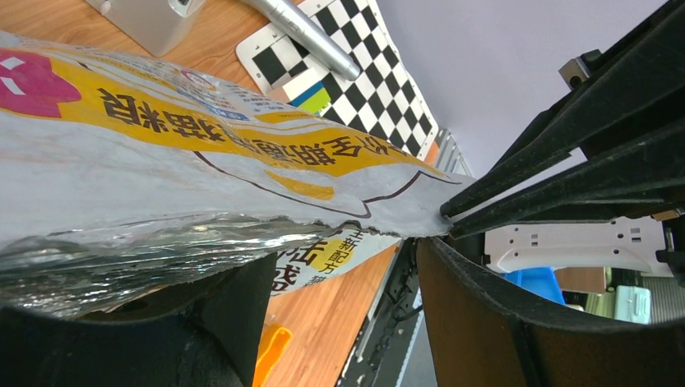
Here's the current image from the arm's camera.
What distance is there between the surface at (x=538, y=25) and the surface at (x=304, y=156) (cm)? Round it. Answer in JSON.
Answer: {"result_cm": 60}
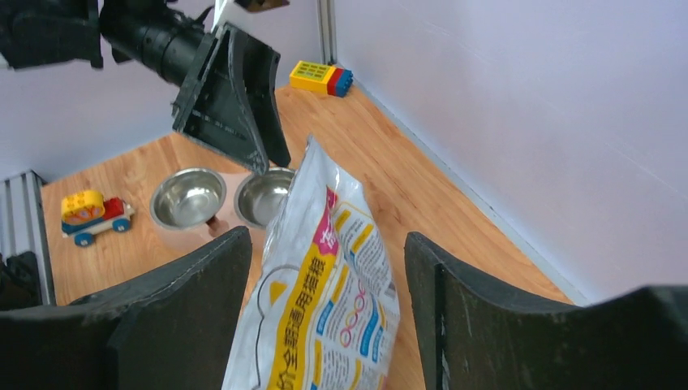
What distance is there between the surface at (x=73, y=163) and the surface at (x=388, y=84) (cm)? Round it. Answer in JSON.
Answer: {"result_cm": 72}
